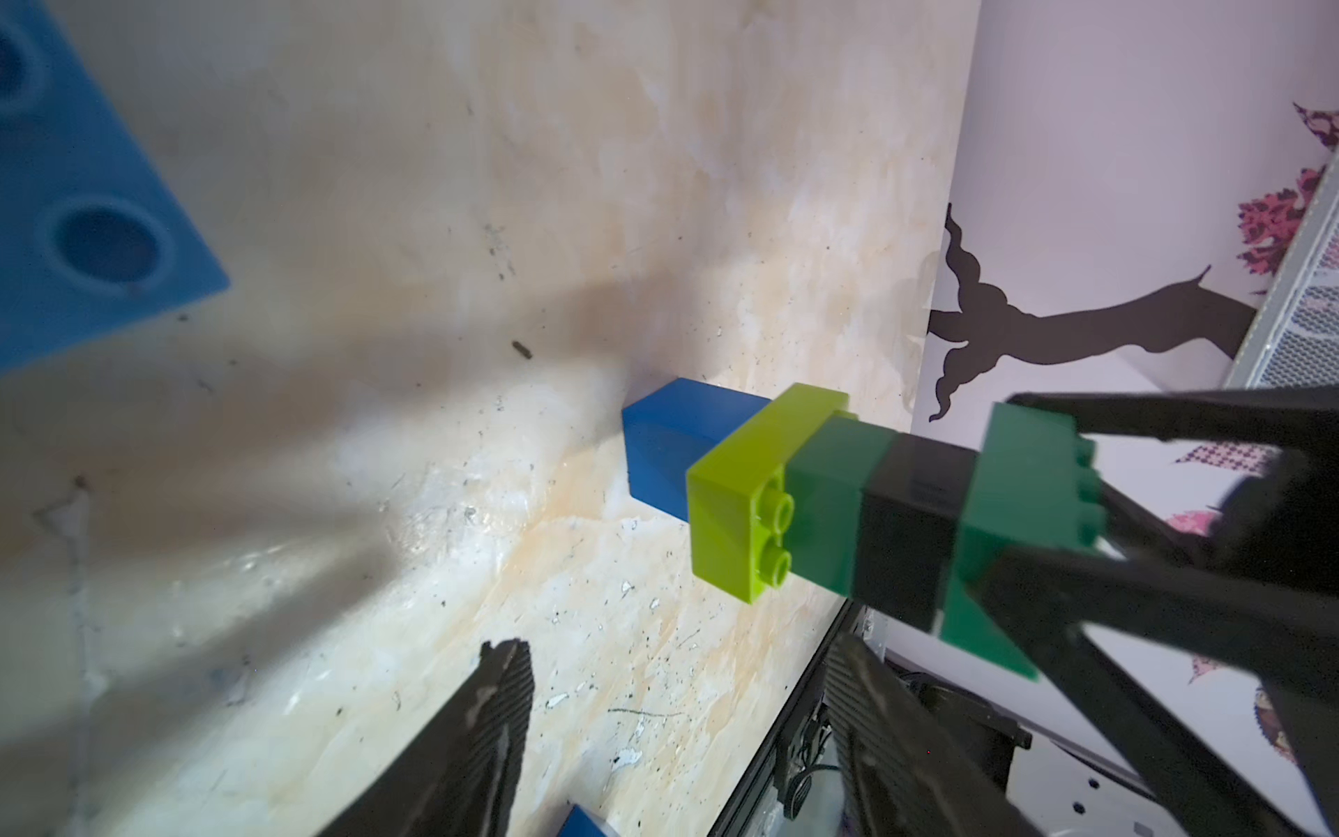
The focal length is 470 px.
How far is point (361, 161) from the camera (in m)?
0.082
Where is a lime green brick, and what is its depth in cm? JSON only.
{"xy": [741, 507], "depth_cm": 10.9}
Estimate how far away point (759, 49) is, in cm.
17.1
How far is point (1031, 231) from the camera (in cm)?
51.4
